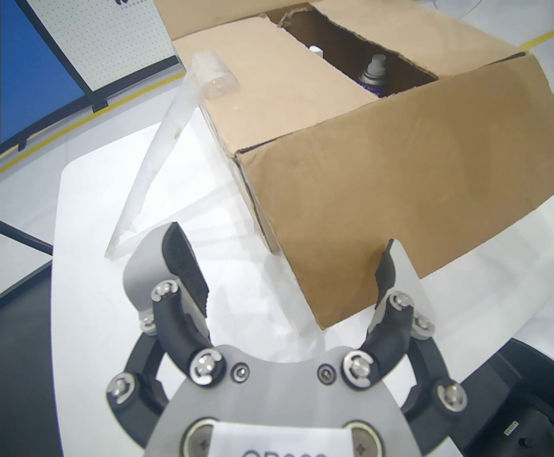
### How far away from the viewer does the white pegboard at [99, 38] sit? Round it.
1.38 meters.

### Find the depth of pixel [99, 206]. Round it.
0.33 meters.

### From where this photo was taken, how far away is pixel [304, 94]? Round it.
0.16 meters.

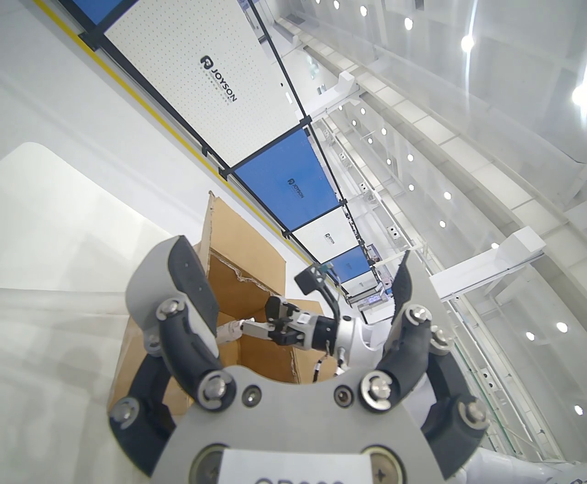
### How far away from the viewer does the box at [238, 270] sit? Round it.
0.48 meters.

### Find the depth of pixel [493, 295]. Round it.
5.68 meters.

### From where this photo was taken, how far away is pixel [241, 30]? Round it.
1.59 meters.

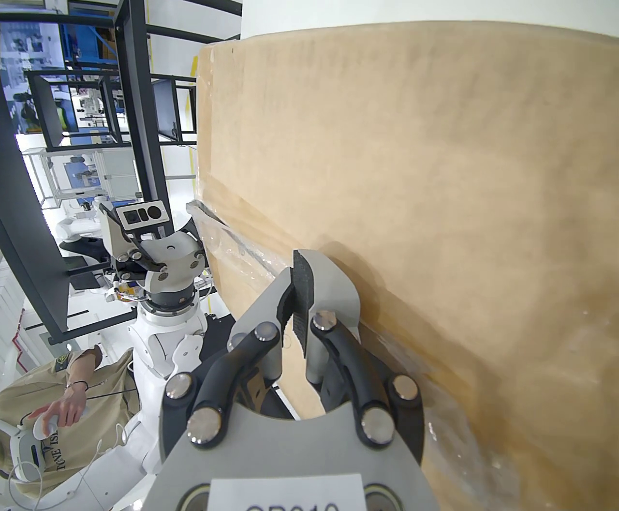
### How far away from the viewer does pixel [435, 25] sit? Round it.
0.06 meters.

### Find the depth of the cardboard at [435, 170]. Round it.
0.08 meters.

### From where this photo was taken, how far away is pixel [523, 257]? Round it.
0.06 meters.

